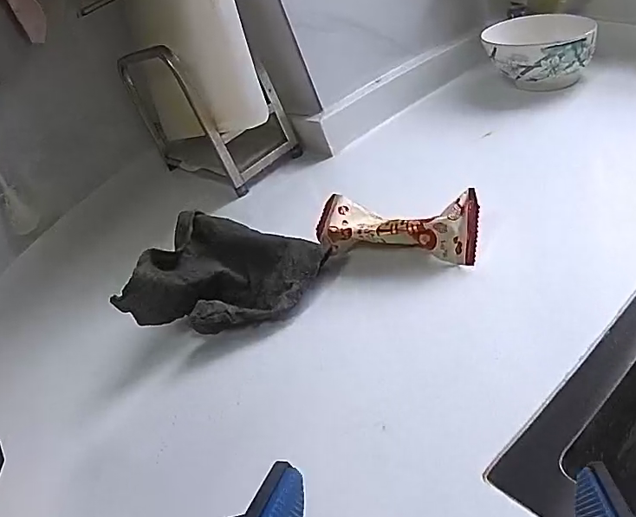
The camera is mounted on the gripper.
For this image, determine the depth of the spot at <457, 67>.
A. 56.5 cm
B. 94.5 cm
A
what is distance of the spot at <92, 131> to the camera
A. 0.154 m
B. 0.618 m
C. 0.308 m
B
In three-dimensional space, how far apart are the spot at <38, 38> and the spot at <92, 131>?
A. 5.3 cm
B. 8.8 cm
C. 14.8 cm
C
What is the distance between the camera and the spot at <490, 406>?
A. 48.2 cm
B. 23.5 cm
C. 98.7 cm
B
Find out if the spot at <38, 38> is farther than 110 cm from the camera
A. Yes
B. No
B
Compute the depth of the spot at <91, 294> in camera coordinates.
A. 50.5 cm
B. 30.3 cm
A
